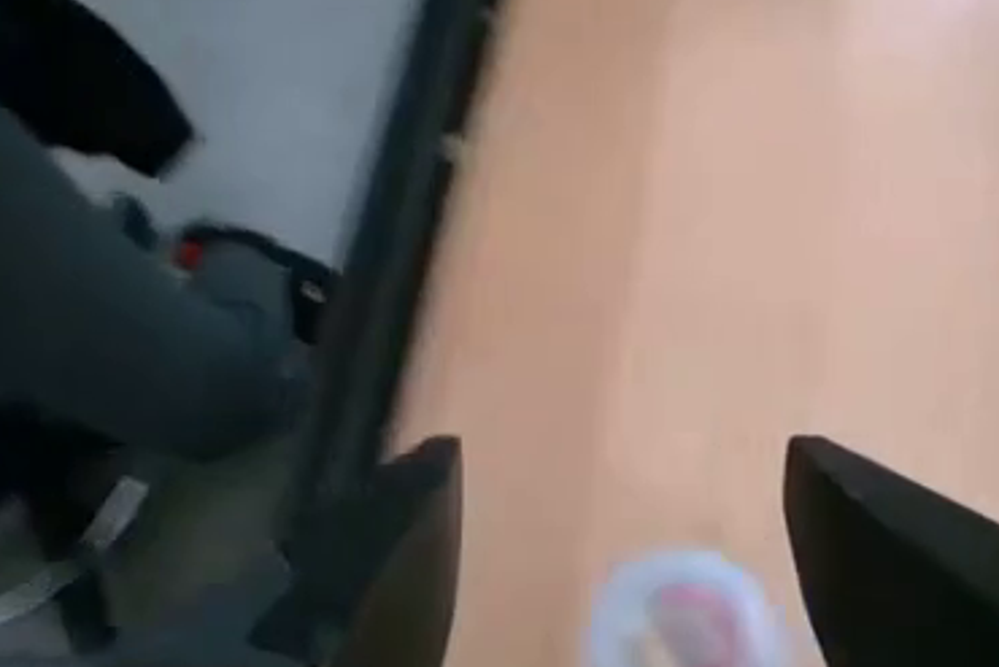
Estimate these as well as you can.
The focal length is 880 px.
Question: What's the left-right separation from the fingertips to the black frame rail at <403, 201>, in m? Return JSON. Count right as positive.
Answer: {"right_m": -0.05}

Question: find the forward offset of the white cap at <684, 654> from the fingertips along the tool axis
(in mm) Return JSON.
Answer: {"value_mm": 58}

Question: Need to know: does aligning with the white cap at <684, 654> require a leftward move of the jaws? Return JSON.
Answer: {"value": false}

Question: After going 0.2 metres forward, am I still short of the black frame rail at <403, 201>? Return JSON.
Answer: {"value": false}

